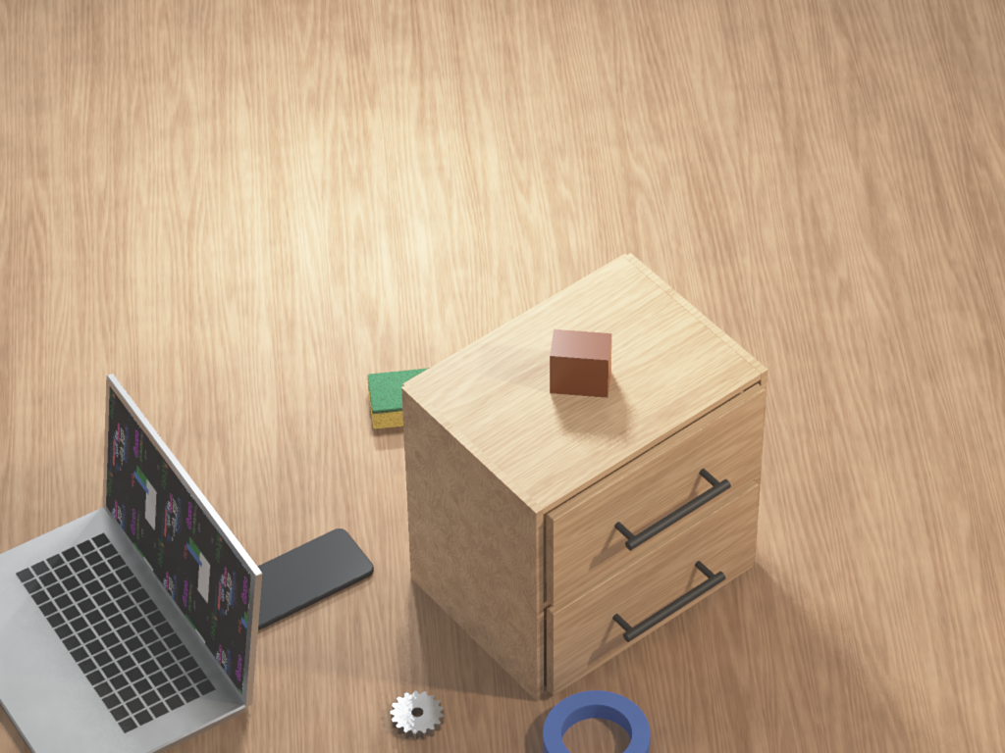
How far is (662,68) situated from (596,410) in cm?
94.0

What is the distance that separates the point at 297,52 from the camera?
4.409m

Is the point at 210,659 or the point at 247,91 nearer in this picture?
the point at 210,659

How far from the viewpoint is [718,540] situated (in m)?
3.713

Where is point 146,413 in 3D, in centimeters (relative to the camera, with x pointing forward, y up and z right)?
(398.1, -4.3, -41.6)

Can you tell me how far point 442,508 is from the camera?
11.954ft

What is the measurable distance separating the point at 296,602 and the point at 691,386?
1.735ft

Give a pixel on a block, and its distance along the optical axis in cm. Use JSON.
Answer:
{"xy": [580, 363], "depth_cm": 353.0}

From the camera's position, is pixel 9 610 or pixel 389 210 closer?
pixel 9 610

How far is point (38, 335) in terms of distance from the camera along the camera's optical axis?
4069mm

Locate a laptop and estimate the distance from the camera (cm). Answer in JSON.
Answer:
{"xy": [129, 610], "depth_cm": 376.4}

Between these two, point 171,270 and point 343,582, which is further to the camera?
point 171,270

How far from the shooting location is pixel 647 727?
3632mm

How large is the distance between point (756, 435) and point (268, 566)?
581 millimetres

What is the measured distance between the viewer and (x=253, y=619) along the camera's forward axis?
358.1 centimetres

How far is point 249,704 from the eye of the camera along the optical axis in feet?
12.059

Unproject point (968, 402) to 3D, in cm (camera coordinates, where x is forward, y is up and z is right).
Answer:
(397.8, -3.0, 54.4)

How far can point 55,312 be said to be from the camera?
4.095m

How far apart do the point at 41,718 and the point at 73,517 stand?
29.5cm
